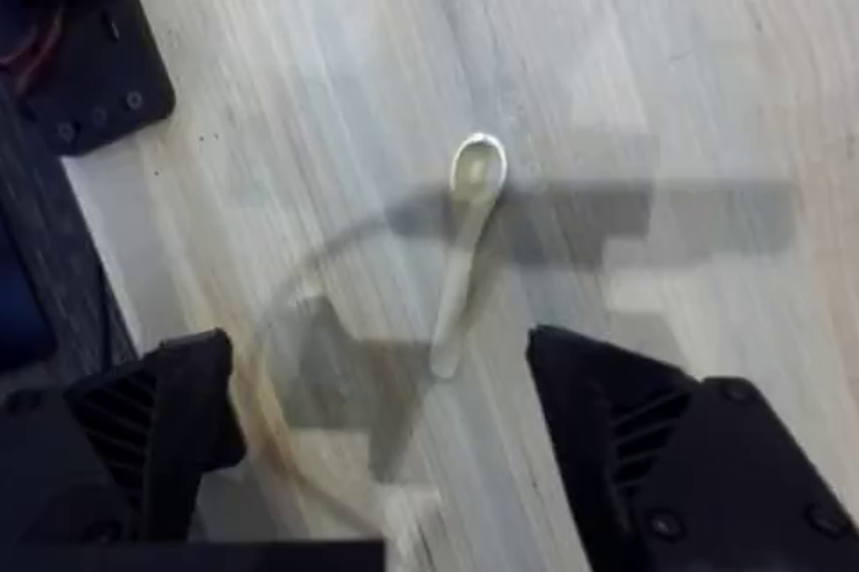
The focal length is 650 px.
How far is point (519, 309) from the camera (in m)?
0.292
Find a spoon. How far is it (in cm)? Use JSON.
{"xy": [480, 167], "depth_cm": 28.3}
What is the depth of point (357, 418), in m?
0.317
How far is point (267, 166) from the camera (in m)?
0.305
